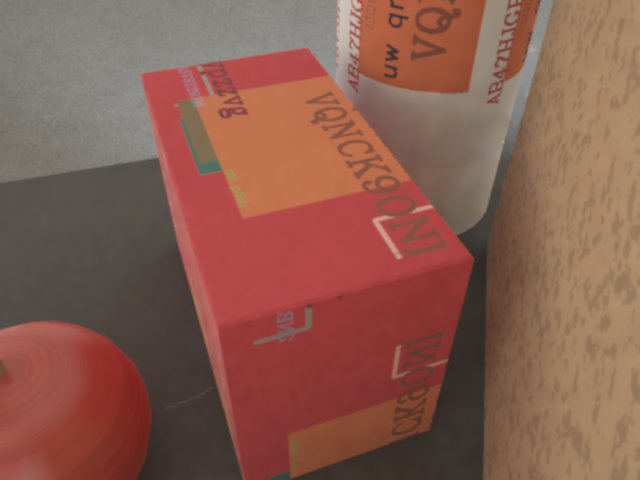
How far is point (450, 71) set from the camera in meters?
0.21

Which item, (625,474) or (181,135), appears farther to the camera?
(181,135)

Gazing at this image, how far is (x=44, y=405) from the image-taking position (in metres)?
0.14

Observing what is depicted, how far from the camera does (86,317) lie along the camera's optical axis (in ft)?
0.76

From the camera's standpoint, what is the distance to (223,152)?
0.560ft

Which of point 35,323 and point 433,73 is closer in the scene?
point 35,323

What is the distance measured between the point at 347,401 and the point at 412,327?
1.21 inches

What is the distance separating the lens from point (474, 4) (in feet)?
0.63

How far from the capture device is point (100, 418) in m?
0.15

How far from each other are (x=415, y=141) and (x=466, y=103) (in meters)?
0.02

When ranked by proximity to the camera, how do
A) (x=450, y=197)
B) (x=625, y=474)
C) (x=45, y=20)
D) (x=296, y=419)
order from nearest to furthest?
(x=625, y=474), (x=296, y=419), (x=450, y=197), (x=45, y=20)

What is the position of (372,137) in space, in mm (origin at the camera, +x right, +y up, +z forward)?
(16, 31, 177)

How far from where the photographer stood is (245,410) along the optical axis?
149 millimetres

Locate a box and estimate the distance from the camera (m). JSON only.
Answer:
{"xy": [304, 261], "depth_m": 0.138}

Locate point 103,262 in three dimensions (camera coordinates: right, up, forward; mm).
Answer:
(-93, -10, 252)

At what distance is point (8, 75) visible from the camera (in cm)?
229.4

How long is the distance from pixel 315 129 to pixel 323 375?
7.4 cm

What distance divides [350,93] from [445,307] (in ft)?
0.37
